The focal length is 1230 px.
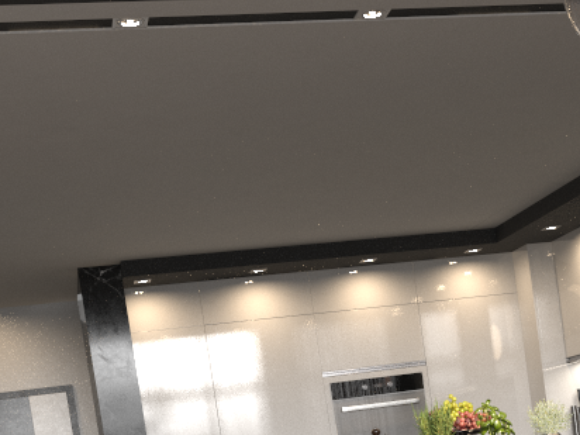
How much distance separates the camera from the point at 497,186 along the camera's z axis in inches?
276

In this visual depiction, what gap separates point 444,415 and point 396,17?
1.94m

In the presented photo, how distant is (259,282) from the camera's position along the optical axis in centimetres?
849

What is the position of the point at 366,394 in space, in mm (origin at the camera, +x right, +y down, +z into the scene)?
(505, 1175, 8451)

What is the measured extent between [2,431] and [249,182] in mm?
3776

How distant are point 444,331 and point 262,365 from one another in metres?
1.30

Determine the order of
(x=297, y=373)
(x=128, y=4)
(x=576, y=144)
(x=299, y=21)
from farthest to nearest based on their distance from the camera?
(x=297, y=373) → (x=576, y=144) → (x=299, y=21) → (x=128, y=4)

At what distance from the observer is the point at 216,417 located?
8258 millimetres

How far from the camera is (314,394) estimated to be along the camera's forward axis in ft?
27.6

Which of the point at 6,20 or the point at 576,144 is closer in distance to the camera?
the point at 6,20

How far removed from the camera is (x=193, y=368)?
830 cm

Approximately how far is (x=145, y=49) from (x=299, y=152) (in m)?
1.62

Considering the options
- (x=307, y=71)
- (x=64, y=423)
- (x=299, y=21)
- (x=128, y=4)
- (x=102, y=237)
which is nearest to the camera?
(x=128, y=4)

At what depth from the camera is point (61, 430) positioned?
29.9 feet

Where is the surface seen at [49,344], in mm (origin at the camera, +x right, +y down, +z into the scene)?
(-1728, 916, 9240)

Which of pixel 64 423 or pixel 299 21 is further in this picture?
pixel 64 423

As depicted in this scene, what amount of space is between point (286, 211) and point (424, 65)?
2.44m

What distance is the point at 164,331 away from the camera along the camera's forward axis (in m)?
8.32

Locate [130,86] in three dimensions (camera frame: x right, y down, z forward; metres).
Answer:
(-0.53, -0.42, 4.56)

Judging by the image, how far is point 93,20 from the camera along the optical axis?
3.94 meters

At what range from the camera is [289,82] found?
15.4 ft

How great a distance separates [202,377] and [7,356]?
1.67 m

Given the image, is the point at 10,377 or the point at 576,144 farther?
the point at 10,377
